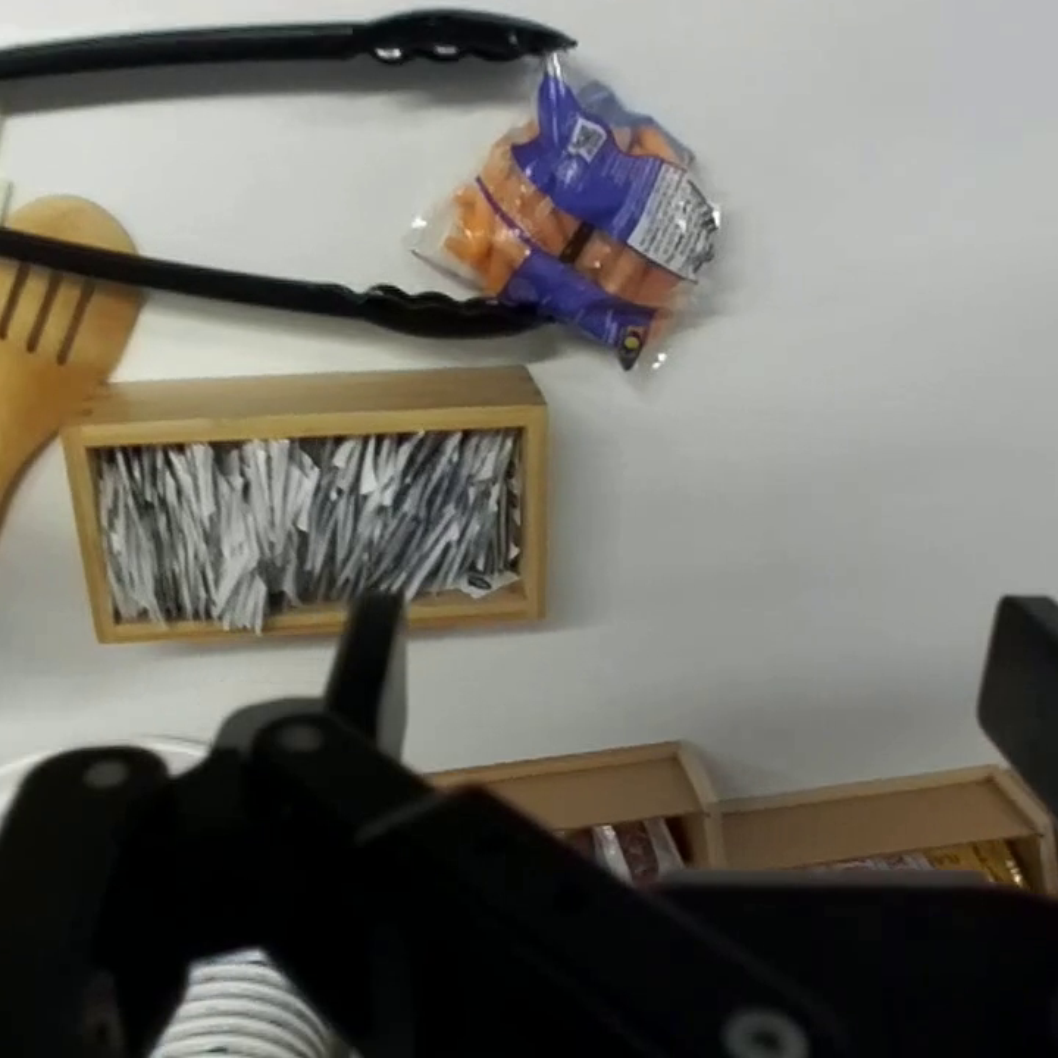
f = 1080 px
Prompt: The carrot bag at (576, 229) width? Answer in metres. Digits only.
Response: 0.10

